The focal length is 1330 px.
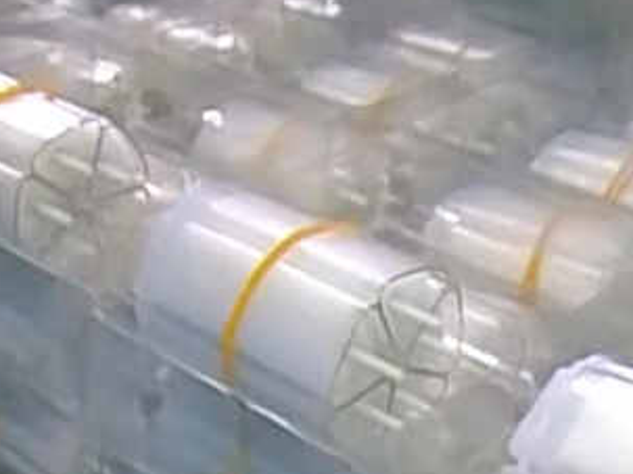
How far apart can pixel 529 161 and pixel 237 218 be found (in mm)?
164

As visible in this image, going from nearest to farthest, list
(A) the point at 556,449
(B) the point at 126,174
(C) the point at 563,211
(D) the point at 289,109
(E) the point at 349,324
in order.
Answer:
(A) the point at 556,449 → (E) the point at 349,324 → (B) the point at 126,174 → (C) the point at 563,211 → (D) the point at 289,109

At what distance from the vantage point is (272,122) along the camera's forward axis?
0.414m

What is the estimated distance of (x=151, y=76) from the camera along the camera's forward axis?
1.533 feet

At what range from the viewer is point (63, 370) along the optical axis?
31.4 cm

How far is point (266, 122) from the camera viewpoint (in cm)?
41.6

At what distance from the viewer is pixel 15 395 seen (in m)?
0.329

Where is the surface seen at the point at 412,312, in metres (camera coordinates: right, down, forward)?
(0.018, 0.014, 0.251)

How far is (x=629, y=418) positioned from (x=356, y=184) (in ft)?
0.623

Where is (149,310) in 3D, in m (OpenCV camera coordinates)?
(-0.035, 0.015, 0.278)

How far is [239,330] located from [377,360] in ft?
0.092

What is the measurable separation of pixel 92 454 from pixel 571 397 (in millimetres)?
150

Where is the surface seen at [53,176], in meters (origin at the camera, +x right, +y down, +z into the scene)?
(-0.060, -0.014, 0.304)

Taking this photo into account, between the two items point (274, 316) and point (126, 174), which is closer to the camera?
point (274, 316)

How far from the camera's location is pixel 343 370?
0.242 metres

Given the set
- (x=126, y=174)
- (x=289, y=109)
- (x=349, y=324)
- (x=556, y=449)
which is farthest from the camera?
(x=289, y=109)

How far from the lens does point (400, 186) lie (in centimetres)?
41.4

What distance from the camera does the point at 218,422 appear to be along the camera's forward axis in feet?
0.911

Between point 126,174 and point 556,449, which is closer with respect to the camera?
point 556,449

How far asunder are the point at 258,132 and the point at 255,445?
165mm

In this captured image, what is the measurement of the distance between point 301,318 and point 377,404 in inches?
0.88

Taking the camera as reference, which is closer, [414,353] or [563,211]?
[414,353]

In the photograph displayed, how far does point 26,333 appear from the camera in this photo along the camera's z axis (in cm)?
31.1
